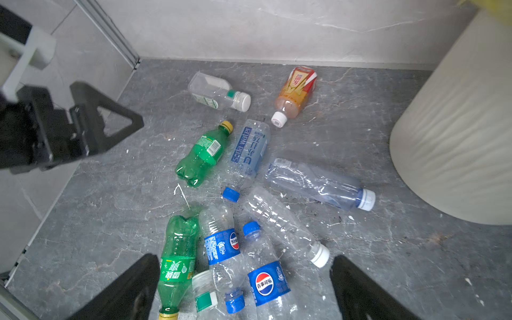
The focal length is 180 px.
Question: If this picture were rotated 180 degrees, would the Pepsi bottle located at (267, 282) end up to the left or right of the green Sprite bottle located at (177, 257)?
Answer: left

Question: If the Pepsi bottle located at (267, 282) and the green Sprite bottle located at (177, 257) were packed into a tray keeping their left-to-right order from the photo, which end would the Pepsi bottle located at (267, 282) go in, left or right?
Answer: right

